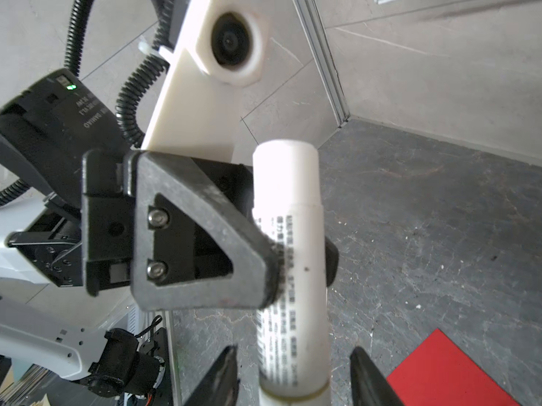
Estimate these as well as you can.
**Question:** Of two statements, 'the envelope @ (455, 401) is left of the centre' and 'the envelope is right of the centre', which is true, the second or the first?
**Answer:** the second

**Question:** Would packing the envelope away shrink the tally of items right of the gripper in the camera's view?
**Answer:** yes

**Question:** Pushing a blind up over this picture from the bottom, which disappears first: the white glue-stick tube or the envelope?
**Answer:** the envelope

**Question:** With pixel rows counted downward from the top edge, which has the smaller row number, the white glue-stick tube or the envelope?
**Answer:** the white glue-stick tube

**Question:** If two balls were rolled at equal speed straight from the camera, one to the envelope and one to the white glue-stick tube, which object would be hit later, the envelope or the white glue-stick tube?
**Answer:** the envelope

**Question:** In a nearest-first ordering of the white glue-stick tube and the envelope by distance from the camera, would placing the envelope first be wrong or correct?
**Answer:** wrong

